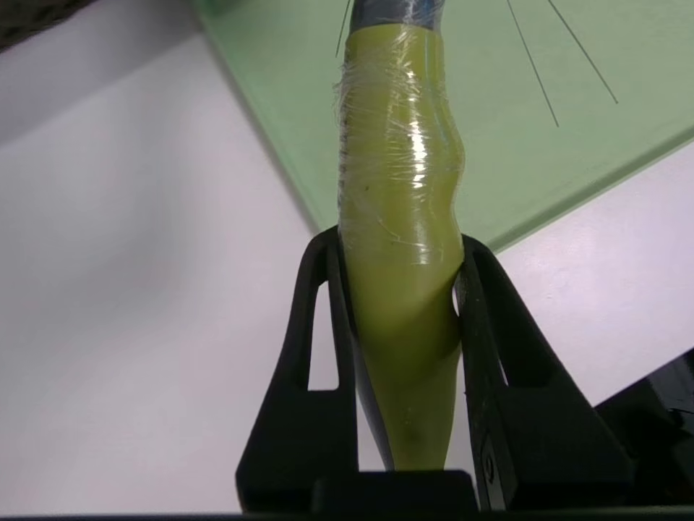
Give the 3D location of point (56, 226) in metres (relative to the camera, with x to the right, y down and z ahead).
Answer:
(-0.195, -0.023, 0.317)

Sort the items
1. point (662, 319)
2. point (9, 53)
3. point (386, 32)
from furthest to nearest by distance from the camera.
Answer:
point (662, 319) > point (9, 53) > point (386, 32)

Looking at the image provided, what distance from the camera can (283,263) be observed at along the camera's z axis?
32.3cm

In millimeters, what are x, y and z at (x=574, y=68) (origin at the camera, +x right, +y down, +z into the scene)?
(161, -136, 323)

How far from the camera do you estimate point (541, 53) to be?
32.2 cm

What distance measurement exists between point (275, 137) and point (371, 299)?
25.0 centimetres

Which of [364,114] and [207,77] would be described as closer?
[364,114]

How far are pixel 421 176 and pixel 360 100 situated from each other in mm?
17

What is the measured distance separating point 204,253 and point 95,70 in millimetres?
140

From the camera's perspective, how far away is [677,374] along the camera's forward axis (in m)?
0.437

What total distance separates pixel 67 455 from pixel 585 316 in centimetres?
37.9

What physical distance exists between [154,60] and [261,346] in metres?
0.205

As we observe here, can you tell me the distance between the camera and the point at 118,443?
0.325 metres

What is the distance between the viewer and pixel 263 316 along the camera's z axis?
32.5 centimetres

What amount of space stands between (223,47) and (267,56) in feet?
0.097

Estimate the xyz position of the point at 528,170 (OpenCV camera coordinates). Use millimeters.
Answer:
(129, -64, 326)

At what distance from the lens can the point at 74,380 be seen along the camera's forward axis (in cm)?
32.2

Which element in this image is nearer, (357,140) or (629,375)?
(357,140)

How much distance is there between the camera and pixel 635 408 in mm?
420

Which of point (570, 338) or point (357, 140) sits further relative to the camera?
point (570, 338)

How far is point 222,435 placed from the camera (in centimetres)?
32.8

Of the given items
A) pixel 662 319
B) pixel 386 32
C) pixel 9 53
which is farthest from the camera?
pixel 662 319

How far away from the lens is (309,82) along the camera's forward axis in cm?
31.6
